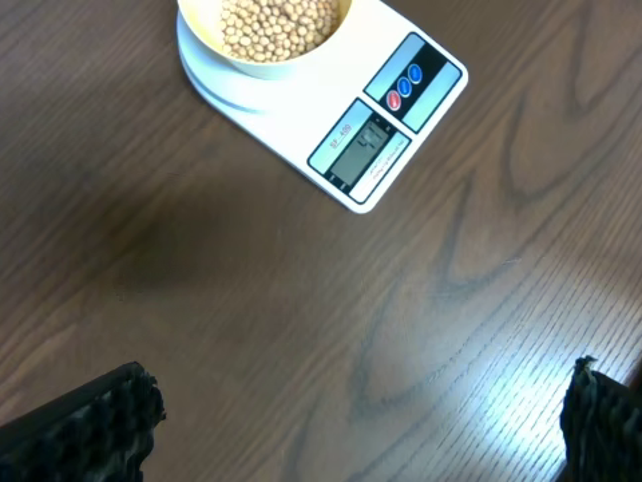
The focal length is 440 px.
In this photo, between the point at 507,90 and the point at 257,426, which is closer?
the point at 257,426

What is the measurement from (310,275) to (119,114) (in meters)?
0.208

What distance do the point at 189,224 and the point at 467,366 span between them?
24.8 centimetres

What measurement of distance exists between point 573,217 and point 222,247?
0.948ft

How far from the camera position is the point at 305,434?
0.333 metres

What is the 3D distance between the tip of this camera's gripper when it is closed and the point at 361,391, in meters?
0.255

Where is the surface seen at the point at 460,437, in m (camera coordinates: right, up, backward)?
(0.108, -0.152, -0.325)

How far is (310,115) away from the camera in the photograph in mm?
342

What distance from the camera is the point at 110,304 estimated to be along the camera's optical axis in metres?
0.355

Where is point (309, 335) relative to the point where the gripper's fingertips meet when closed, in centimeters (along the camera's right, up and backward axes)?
(-1.7, -4.0, -24.8)

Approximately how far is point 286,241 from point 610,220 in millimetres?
270

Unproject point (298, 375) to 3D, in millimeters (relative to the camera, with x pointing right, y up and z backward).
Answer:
(-16, -104, -339)

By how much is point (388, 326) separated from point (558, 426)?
0.155 metres

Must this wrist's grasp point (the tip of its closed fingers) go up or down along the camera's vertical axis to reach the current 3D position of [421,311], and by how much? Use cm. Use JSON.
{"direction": "down", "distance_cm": 2.2}

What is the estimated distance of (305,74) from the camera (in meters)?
0.329

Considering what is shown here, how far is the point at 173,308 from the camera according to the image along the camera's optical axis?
13.86 inches

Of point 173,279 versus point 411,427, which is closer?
point 411,427

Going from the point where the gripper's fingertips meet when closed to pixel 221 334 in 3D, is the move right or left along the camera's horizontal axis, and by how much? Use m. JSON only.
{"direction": "left", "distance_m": 0.085}

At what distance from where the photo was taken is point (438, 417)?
328 millimetres

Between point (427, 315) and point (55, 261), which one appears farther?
point (55, 261)

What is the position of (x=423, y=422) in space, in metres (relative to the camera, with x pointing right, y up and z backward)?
(0.079, -0.140, -0.328)

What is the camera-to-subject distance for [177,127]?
372 mm

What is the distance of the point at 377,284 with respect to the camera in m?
0.345

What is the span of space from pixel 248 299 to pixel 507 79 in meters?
0.287

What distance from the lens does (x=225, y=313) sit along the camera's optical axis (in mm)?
349
